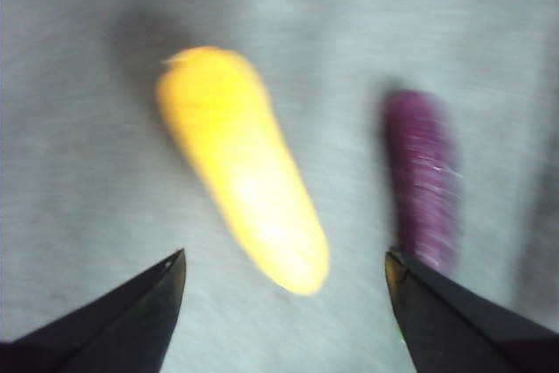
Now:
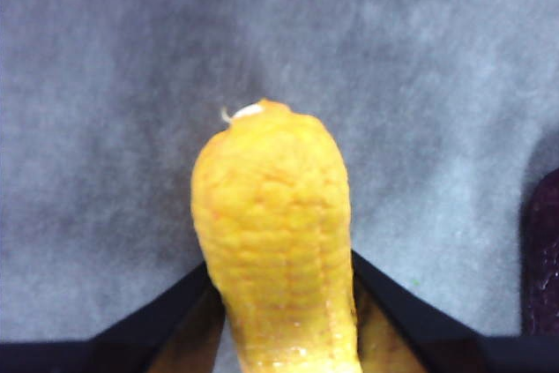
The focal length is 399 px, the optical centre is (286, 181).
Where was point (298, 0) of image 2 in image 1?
out of view
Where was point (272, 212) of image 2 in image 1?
[222, 96]
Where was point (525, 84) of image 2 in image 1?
[354, 54]
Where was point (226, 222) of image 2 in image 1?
[196, 104]
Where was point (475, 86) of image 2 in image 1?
[327, 54]
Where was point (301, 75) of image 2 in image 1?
[226, 40]
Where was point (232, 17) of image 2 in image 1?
[184, 4]
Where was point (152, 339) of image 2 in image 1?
on the gripper
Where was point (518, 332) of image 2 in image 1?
on the gripper
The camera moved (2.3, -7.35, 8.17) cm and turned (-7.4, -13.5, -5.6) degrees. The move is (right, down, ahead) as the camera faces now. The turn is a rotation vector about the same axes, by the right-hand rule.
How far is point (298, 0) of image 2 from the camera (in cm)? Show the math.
Match in image 1: out of view, so can't triangulate
Depth by eye ≈ 12.9 cm
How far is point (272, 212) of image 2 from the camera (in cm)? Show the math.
Match in image 1: (222, 96)
Lens distortion: small
With the camera's turn undone = (222, 96) rotated by (7.4, 13.5, 5.6) degrees = (327, 40)
Parallax in y = 40 − 212 = -172 px
Pixels from centre = 40 − 181 = -141 px
Depth = (focal length × move down − pixels from centre × move ahead) / parallax = (399 × (-7.35) − (-141) × 8.17) / (-172) = (-2932.65 − (-1151.97)) / (-172) = -1780.68 / (-172) = 10.4 cm
